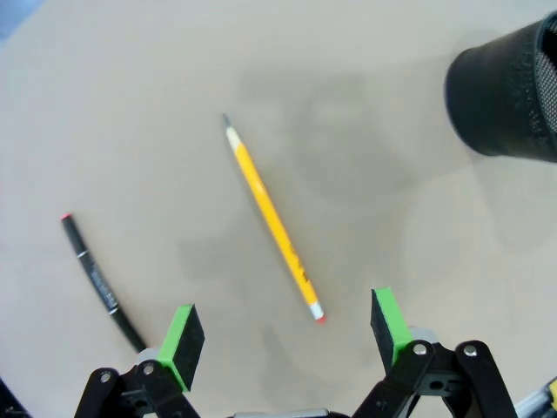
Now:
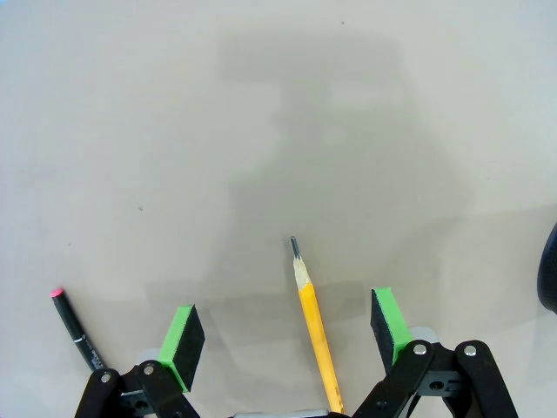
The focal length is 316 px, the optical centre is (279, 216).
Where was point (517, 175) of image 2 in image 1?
[387, 41]
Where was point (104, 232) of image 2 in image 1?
[99, 157]
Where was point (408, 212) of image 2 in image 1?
[301, 83]
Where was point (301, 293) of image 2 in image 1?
[238, 159]
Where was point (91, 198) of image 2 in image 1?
[89, 135]
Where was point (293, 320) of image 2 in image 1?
[240, 189]
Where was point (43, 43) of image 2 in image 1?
[48, 46]
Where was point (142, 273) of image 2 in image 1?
[127, 180]
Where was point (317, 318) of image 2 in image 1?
[255, 179]
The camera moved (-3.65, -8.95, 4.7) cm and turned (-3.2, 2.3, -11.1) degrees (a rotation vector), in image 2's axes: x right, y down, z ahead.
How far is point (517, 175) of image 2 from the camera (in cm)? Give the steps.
Same point in image 1: (387, 41)
Lens distortion: too large to triangulate
Estimated depth ≈ 13.0 cm
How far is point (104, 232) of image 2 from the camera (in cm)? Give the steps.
Same point in image 1: (99, 157)
Lens distortion: too large to triangulate
Estimated depth ≈ 15.2 cm
